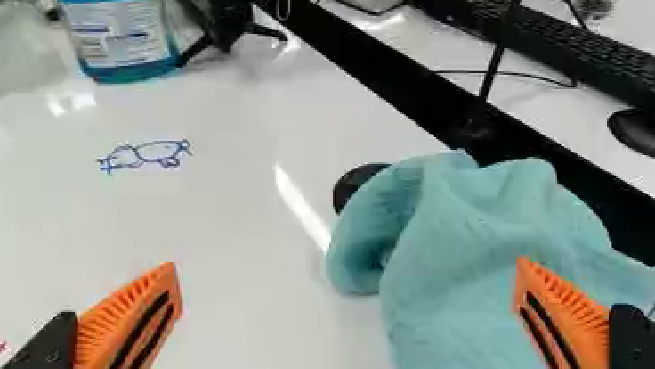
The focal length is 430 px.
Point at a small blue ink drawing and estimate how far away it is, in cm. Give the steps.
Pixel: (166, 152)
Edge pixels: (98, 160), (190, 151)
Span in pixels = √((190 − 98)² + (160 − 151)²) = 92 px
Physical span ≈ 8.5 cm
Distance from the camera = focal length × physical span ÷ span in pixels = 430 × 8.5 ÷ 92 = 39.7 cm
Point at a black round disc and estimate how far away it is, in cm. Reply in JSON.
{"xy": [654, 134], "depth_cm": 42.6}
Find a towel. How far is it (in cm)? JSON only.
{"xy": [431, 237], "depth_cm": 23.4}
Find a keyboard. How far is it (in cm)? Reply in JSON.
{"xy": [648, 82], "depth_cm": 45.0}
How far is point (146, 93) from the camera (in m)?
0.496
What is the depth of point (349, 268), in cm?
29.0
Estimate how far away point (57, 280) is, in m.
0.300
